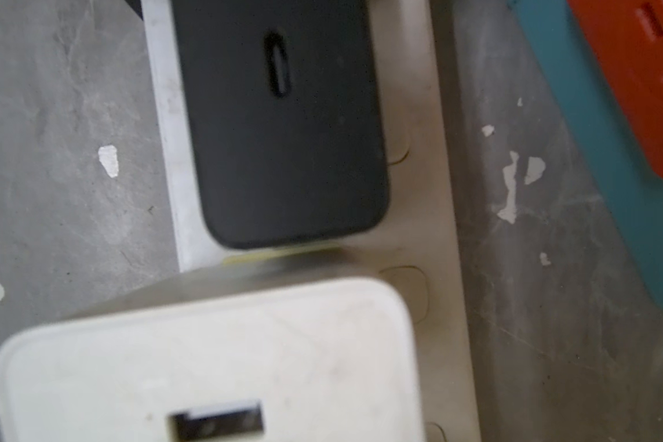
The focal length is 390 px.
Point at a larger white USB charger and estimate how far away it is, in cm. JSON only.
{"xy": [207, 422], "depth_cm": 5.2}
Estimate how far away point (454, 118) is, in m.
0.138
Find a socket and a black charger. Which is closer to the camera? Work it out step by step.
Socket: pixel (456, 283), depth ≈ 10.9 cm
Black charger: pixel (274, 80), depth ≈ 5.8 cm
Comparison: 5.8 < 10.9
Answer: black charger
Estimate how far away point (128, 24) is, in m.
0.133
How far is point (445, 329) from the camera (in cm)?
11.0
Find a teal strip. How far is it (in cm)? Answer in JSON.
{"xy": [636, 199], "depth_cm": 12.5}
